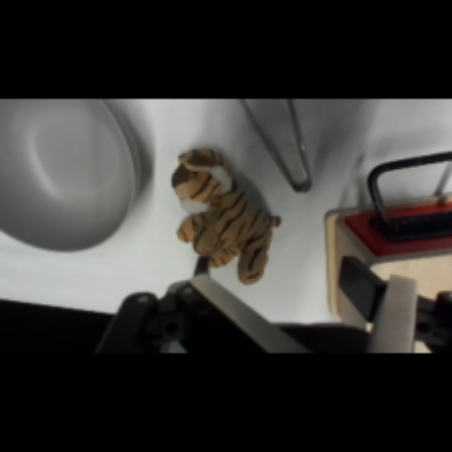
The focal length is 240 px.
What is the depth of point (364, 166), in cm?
26.4
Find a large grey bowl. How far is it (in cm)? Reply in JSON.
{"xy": [67, 170], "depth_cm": 27.8}
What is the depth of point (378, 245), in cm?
21.7
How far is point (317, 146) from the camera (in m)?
0.258
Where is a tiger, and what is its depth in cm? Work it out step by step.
Location: (224, 224)
Endpoints: (176, 171), (265, 267)
Apparent size = sqrt((265 - 176)**2 + (267 - 171)**2) = 131 px
Actual size ~ 12.7 cm
Depth = focal length * actual size / apparent size = 240 * 12.7 / 131 = 23.3 cm
